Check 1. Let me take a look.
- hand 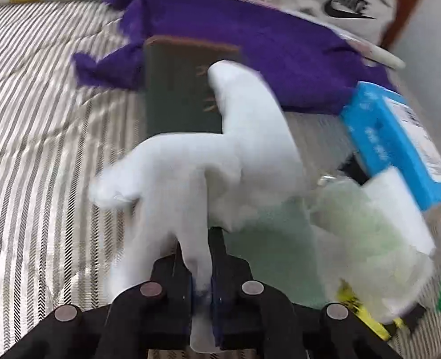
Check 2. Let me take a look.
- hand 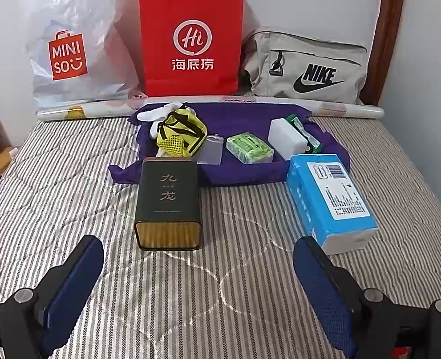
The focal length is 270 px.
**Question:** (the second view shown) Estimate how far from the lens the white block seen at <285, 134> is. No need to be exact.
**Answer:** around 19 in

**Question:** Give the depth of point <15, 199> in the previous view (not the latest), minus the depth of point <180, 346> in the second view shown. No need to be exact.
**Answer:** -5 in

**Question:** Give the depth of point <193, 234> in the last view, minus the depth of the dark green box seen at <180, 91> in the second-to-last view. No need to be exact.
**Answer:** 7 in

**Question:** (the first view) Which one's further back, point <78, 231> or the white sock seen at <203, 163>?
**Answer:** point <78, 231>

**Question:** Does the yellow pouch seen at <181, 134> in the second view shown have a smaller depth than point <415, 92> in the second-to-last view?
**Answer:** yes

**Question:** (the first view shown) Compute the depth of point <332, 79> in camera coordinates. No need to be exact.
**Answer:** around 14 in

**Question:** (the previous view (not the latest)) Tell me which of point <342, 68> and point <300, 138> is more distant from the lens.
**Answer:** point <342, 68>

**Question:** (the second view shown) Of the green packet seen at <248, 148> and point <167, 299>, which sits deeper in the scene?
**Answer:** the green packet seen at <248, 148>

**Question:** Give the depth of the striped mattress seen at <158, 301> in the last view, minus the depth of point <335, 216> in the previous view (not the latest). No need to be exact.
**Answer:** 5 in

